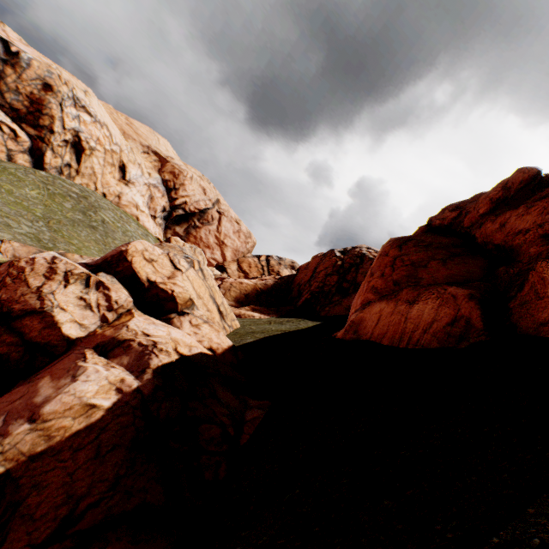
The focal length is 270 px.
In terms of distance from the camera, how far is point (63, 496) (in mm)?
5824

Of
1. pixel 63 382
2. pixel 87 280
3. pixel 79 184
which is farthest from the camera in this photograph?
pixel 79 184

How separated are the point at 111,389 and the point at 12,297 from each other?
763 cm

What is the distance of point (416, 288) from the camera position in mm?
11688

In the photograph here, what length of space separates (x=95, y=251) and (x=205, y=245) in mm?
36146

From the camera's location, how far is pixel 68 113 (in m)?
33.2

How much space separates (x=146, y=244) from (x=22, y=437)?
1190cm

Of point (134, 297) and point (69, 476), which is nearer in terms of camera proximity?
point (69, 476)

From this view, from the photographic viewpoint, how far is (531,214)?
10125 millimetres

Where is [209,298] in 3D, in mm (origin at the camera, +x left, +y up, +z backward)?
(4711, -1716, -19969)

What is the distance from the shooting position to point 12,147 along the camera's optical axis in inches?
1164

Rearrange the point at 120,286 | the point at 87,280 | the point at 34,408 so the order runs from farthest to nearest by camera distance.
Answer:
the point at 120,286
the point at 87,280
the point at 34,408

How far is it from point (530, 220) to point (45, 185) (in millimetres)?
38878

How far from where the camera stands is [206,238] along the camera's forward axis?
61.0 meters

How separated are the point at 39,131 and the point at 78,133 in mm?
4380

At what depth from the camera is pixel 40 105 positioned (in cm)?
3117

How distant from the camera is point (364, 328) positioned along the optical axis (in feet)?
43.4

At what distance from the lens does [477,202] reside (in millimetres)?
12234

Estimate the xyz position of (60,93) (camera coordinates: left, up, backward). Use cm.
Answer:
(2529, 2144, -3244)

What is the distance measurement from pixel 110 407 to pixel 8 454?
199cm

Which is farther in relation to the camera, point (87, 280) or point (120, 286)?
point (120, 286)

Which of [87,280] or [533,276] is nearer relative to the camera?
[533,276]

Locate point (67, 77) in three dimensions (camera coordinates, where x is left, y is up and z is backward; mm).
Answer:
(26225, 24922, -34750)
